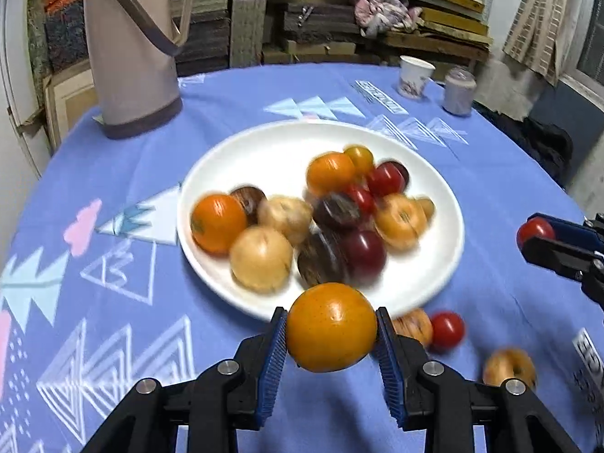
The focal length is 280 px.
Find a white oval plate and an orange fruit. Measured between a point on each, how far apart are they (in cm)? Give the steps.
White oval plate: at (270, 156), depth ≈ 30.3 cm
Orange fruit: at (331, 321), depth ≈ 10.0 cm
Offset across the image ≈ 14.5 cm
Depth offset = 30.3 − 10.0 = 20.3 cm
Total distance = √(offset across the image² + depth offset²) = √(14.5² + 20.3²) = 24.9 cm
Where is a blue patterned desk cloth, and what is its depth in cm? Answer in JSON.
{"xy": [101, 302], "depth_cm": 17.8}
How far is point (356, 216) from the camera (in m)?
0.217
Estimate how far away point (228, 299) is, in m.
0.165
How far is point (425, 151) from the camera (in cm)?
37.9
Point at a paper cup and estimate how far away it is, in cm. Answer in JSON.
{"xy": [415, 74], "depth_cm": 48.1}
